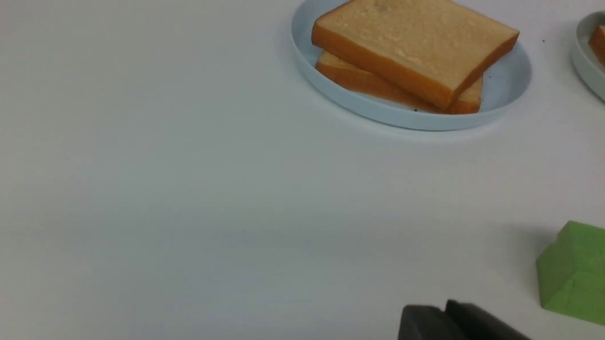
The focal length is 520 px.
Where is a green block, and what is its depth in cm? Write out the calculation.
Pixel: (574, 272)
Edge pixels: (570, 221), (570, 316)
Span in the image = 316 - 221 = 95 px
True span ≈ 4.7 cm
Depth = focal length · true span / span in the image = 520 · 4.7 / 95 = 25.7 cm
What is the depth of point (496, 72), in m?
0.399
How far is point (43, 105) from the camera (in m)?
0.336
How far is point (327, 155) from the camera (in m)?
0.328
